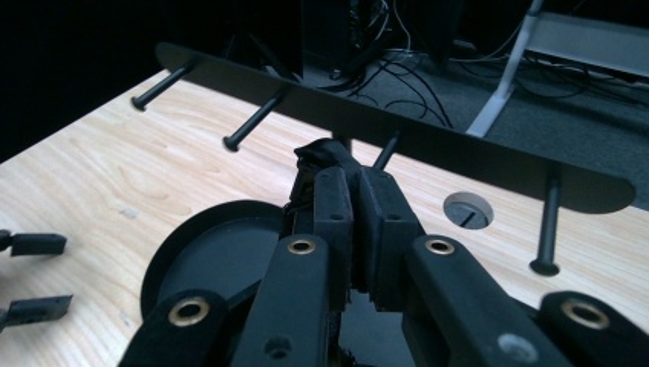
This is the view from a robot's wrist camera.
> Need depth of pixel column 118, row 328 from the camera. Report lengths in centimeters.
28.6
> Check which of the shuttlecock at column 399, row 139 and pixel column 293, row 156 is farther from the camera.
can't see any shuttlecock
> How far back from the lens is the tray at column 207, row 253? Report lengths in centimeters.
32.7
